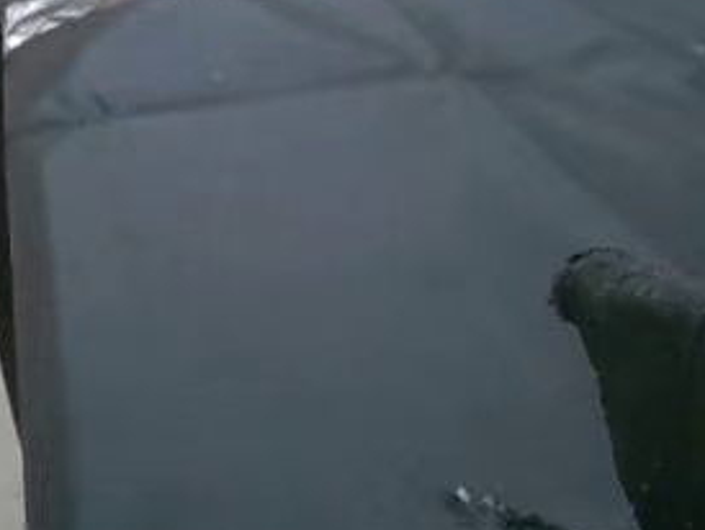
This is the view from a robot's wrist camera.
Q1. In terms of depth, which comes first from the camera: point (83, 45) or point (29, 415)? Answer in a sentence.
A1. Pretty sure it's point (29, 415).

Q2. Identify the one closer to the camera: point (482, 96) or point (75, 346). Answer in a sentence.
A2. Point (75, 346) is closer to the camera.

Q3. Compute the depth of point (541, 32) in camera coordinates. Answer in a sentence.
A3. It's about 379 mm away.

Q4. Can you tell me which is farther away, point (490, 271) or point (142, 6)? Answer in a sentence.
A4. Point (142, 6) is farther.

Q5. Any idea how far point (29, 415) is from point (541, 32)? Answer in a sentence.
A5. I get 242 mm.

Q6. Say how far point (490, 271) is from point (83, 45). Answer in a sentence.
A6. My estimate is 200 mm.

